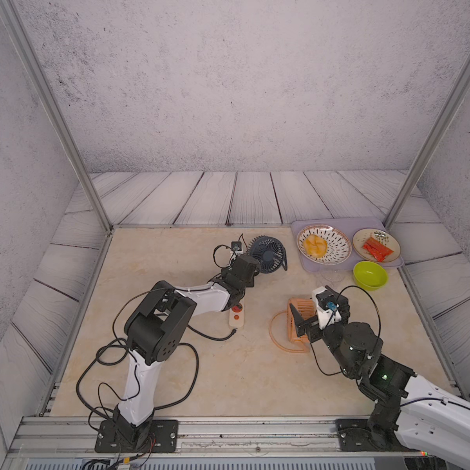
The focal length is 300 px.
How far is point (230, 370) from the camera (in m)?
0.858
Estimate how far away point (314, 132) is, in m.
0.962
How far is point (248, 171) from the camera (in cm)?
107.6
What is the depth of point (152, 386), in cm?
61.5
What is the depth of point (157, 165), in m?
1.061
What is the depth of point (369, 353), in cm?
54.5
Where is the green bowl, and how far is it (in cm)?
(368, 275), 104.0 cm
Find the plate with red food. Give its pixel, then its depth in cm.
(373, 244), 113.1 cm
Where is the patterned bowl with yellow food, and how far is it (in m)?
(324, 244), 1.132 m
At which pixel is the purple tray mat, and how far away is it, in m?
(352, 259), 1.087 m
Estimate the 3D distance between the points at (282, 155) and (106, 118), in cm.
58.6
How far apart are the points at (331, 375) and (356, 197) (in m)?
0.681
